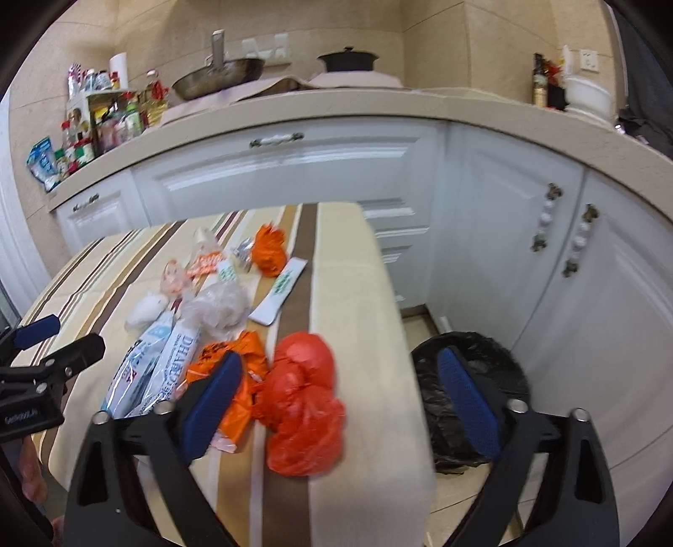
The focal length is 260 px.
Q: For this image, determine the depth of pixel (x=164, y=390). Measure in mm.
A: 152 millimetres
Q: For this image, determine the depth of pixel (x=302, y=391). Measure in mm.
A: 139 millimetres
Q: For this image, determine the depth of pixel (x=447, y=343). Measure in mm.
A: 484 millimetres
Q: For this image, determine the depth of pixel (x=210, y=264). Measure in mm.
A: 303 millimetres
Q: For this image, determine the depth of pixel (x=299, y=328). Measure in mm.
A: 227 millimetres
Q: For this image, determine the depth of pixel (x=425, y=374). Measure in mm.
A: 462 millimetres
